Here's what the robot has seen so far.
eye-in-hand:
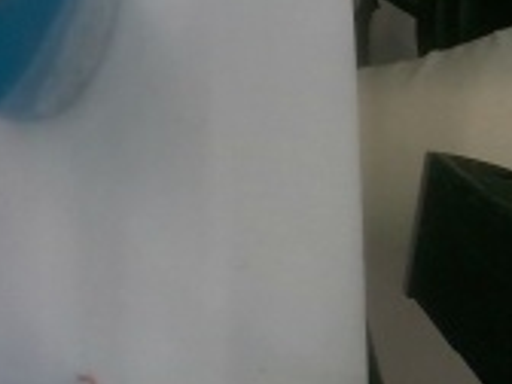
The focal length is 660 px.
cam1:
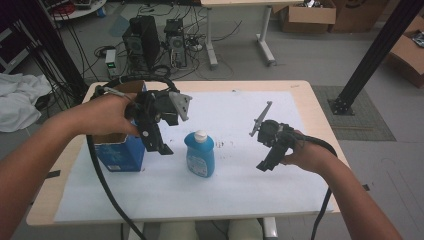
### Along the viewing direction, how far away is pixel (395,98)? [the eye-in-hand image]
About 489 mm.

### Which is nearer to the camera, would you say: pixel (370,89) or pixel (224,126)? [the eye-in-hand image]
Pixel (224,126).

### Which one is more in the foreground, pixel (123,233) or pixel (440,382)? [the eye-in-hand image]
Pixel (123,233).

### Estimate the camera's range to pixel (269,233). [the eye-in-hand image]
About 346 mm.

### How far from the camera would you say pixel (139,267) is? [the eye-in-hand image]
About 339 mm.

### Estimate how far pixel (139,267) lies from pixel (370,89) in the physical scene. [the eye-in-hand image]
About 235 mm.

